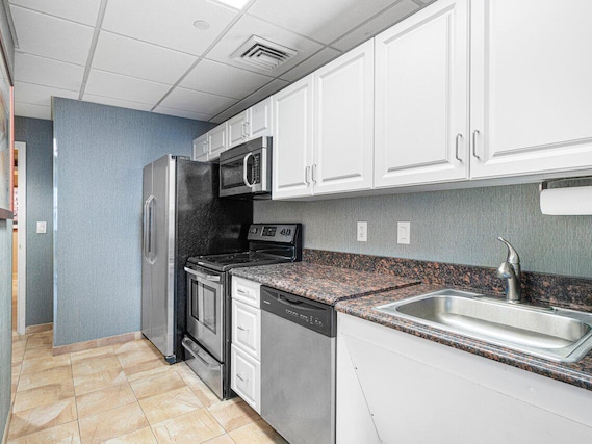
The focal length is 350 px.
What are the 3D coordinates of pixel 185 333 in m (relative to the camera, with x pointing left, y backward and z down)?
(0.91, -2.88, 0.91)

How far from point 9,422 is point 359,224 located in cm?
236

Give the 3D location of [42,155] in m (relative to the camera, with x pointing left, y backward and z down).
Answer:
(2.70, -3.74, -0.71)

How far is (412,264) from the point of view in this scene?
191cm

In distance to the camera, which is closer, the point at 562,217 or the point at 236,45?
the point at 562,217

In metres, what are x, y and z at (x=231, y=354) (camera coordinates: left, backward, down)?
(0.41, -2.24, 0.85)

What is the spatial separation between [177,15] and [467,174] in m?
1.65

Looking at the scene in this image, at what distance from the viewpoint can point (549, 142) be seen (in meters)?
1.09

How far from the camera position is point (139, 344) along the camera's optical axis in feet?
10.9

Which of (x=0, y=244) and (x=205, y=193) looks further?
(x=205, y=193)

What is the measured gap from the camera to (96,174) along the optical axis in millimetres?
3285

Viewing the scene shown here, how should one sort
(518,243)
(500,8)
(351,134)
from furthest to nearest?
(351,134) → (518,243) → (500,8)

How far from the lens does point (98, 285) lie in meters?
3.28

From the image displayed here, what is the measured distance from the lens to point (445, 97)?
1366 mm

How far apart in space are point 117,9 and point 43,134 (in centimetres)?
263

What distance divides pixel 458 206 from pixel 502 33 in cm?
79

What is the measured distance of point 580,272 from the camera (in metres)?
1.34

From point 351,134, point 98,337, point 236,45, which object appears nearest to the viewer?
point 351,134

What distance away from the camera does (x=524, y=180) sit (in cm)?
133

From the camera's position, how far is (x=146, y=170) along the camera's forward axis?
3359mm

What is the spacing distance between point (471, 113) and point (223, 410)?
211 cm

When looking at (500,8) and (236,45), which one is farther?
(236,45)

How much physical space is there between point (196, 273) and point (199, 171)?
2.90 ft
